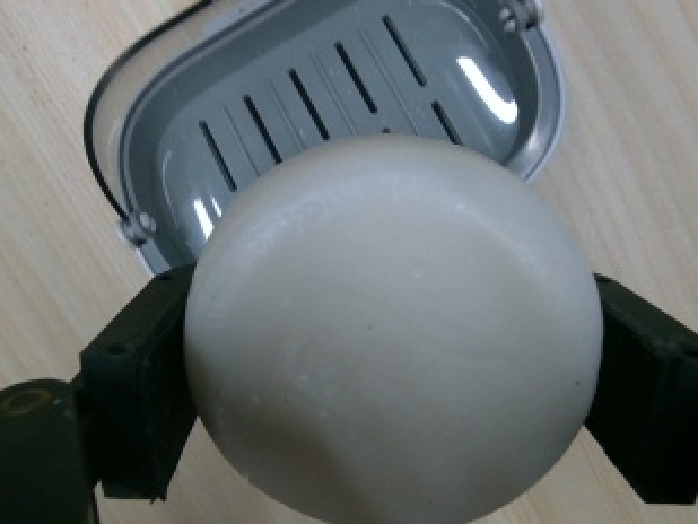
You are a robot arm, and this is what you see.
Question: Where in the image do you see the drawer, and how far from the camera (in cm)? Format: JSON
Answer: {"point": null, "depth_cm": null}

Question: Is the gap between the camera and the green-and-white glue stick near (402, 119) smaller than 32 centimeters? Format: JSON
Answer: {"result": null}

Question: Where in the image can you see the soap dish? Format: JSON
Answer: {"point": [195, 118]}

